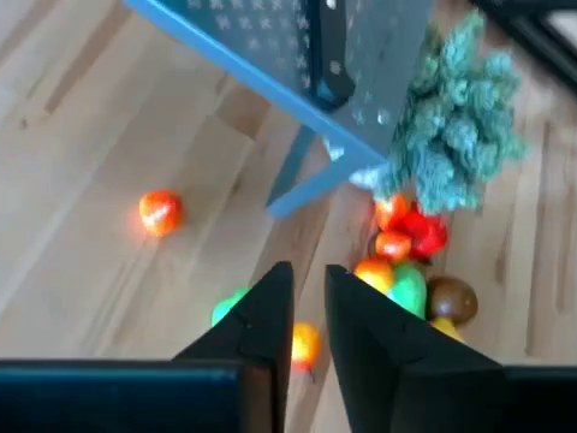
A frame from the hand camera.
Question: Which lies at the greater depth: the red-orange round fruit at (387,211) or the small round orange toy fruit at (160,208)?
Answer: the red-orange round fruit

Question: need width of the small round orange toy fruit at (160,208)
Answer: ~0.029 m

